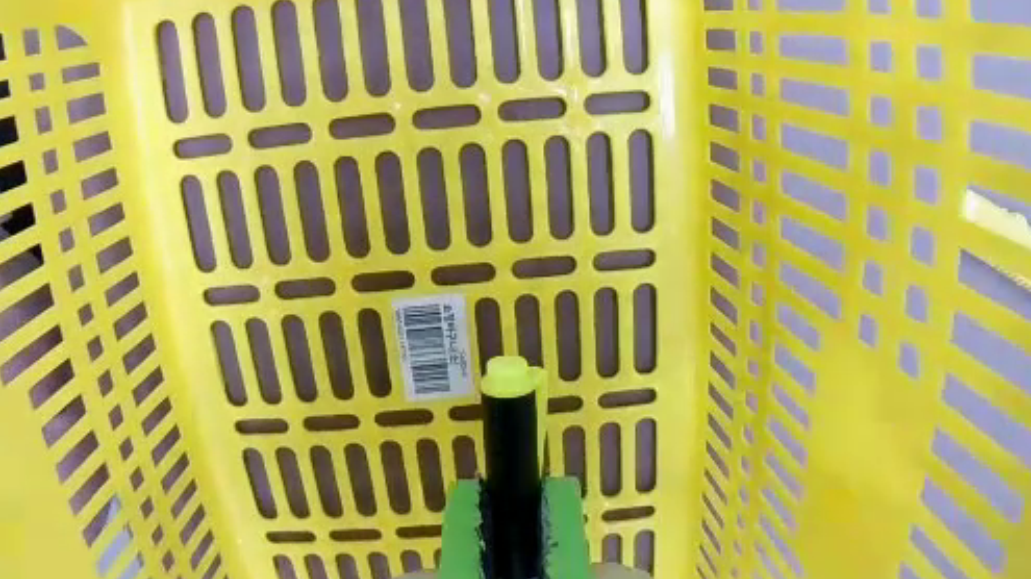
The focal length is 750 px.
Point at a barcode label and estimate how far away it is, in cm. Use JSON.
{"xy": [434, 344], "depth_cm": 26.3}
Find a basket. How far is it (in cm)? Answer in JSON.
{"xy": [867, 207], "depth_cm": 14.7}
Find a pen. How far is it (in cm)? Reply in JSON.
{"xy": [511, 438], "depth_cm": 14.1}
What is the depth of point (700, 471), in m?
0.28
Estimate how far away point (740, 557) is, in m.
0.24
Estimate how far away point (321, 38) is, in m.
0.23
